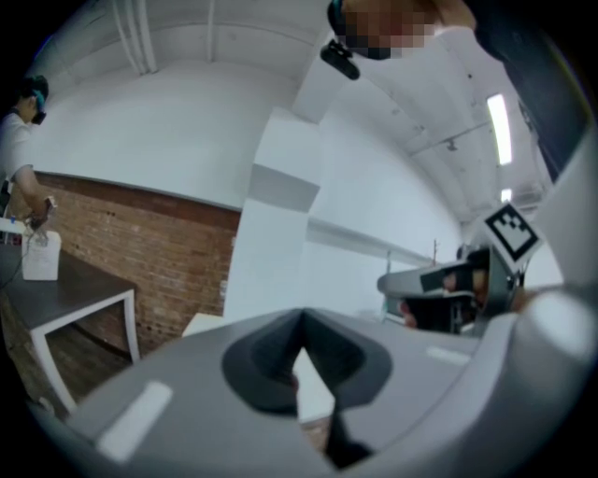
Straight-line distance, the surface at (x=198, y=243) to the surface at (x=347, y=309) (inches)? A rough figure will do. 52 inches
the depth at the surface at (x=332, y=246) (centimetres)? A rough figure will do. 117 centimetres
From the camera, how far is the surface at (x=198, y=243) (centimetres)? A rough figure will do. 81 centimetres
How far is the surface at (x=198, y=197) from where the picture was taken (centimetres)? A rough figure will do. 72 centimetres
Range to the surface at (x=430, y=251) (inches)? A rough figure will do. 65 inches
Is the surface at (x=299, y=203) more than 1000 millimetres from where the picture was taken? Nope
